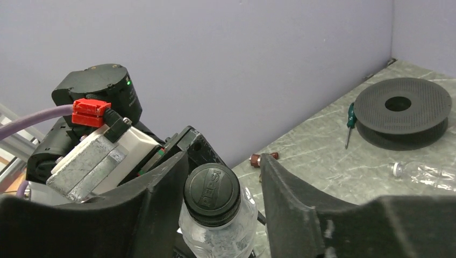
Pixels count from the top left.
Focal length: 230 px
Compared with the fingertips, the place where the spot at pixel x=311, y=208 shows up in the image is lower.
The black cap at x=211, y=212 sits 0.03 m from the gripper's fingertips.
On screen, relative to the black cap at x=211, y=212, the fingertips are higher.
